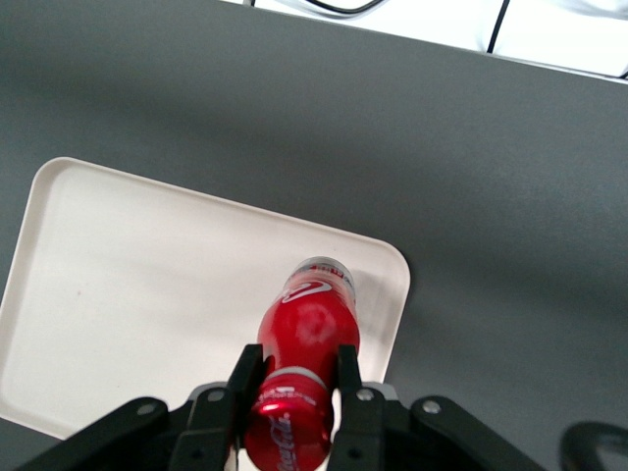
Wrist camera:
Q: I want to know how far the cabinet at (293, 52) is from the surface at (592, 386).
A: I can't spot any cabinet.
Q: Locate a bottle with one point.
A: (307, 334)
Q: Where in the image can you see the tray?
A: (147, 285)
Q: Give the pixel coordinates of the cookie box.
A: I can't tell, because I don't see any cookie box.
